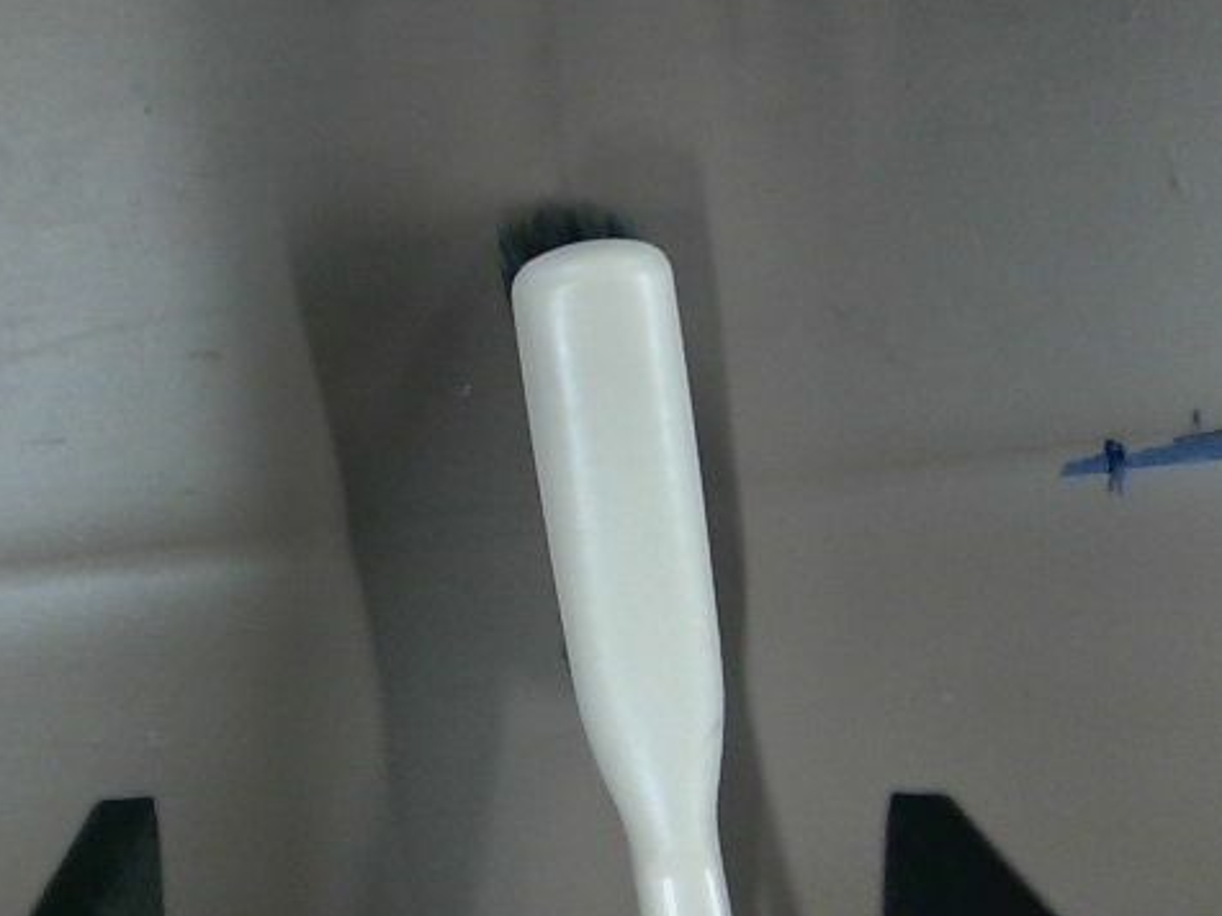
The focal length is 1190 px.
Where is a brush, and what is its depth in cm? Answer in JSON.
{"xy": [595, 299], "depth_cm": 27.3}
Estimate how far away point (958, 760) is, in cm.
36.9
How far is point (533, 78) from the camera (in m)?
0.317
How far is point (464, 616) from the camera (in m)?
0.353
